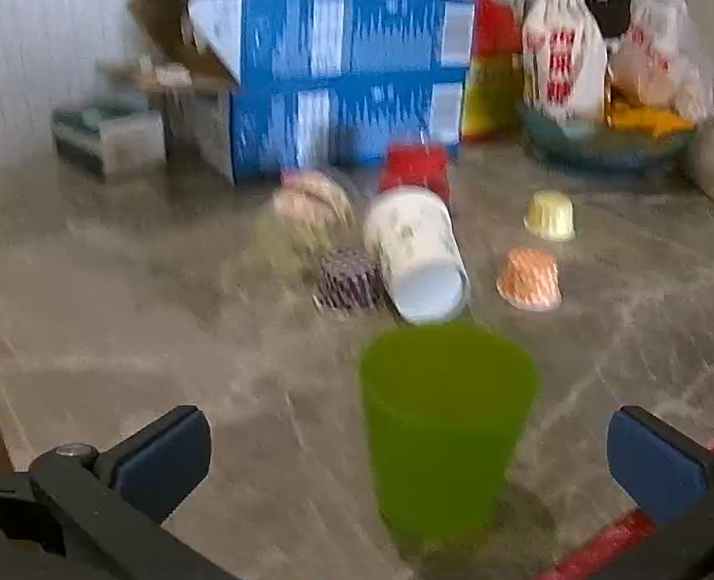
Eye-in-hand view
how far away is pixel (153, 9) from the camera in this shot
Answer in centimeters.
74.8 cm.

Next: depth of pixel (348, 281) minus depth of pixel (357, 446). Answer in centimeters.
10.6 cm.

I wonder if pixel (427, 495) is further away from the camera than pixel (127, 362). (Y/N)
N.

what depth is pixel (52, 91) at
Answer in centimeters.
73.2 cm.

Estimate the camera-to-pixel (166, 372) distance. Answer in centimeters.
38.2 cm.

